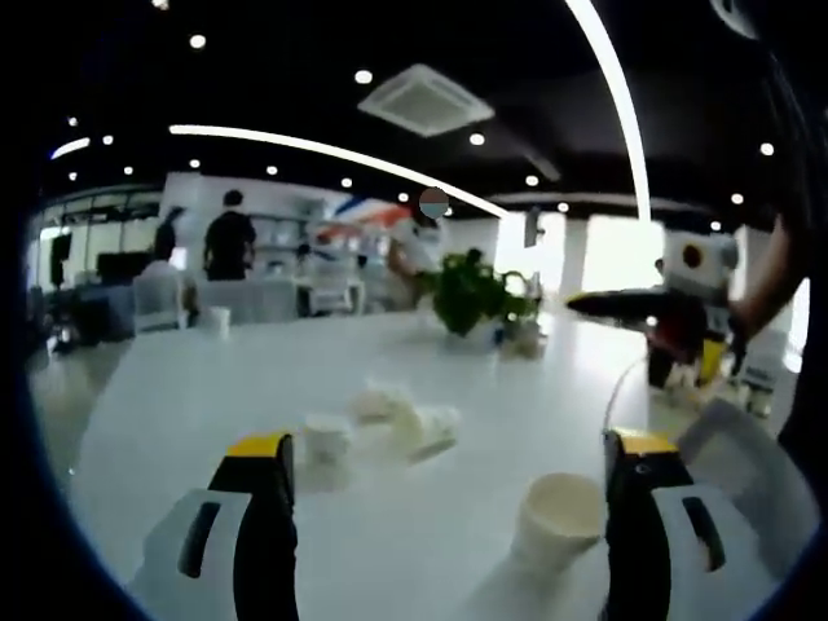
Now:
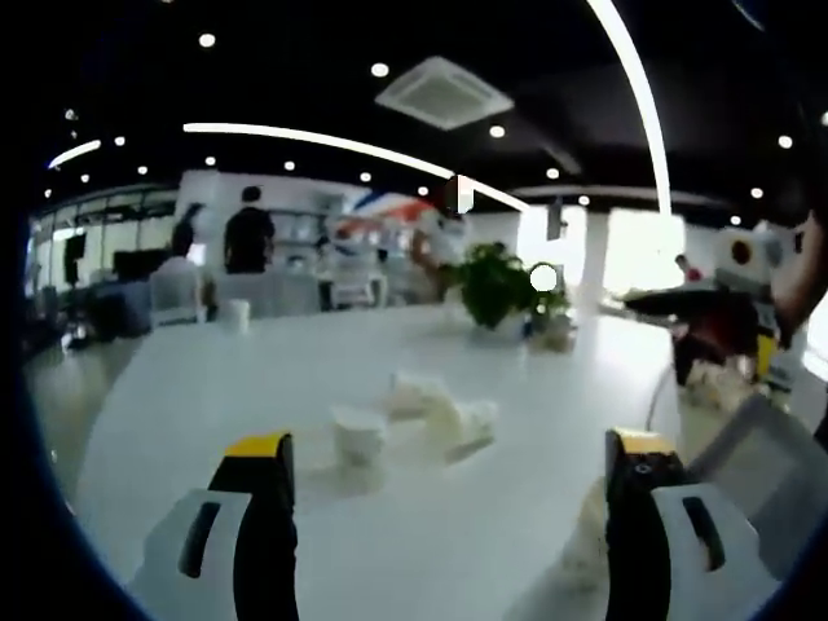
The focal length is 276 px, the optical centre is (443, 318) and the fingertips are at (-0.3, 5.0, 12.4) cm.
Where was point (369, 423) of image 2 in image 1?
[335, 425]
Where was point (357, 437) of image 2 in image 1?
[325, 438]
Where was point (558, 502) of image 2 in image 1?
[514, 503]
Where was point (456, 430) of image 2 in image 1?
[416, 434]
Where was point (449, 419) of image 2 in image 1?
[410, 424]
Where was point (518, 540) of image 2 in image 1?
[472, 536]
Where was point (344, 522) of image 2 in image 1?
[313, 515]
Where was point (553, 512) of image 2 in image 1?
[508, 512]
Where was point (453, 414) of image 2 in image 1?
[414, 419]
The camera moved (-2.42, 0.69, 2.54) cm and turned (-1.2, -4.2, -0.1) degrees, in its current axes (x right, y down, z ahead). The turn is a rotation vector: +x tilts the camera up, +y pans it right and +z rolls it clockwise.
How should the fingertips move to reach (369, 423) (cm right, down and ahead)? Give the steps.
Same point in image 1: (335, 425)
Lens distortion: too large to triangulate
Depth ≈ 24.8 cm
Right of the camera ≈ -7.2 cm
Down from the camera ≈ 10.2 cm
Offset = (right, down, depth) - fingertips = (-7.2, 10.2, 24.8) - (-0.3, 5.0, 12.4) = (-6.9, 5.2, 12.4) cm
Between the fingers? no
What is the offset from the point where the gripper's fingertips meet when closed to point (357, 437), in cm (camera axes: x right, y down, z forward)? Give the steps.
Same point in image 1: (325, 438)
Lens distortion: too large to triangulate
Depth ≈ 23.4 cm
Right of the camera ≈ -8.1 cm
Down from the camera ≈ 11.2 cm
Offset = (right, down, depth) - fingertips = (-8.1, 11.2, 23.4) - (-0.3, 5.0, 12.4) = (-7.8, 6.2, 11.0) cm
Between the fingers? no
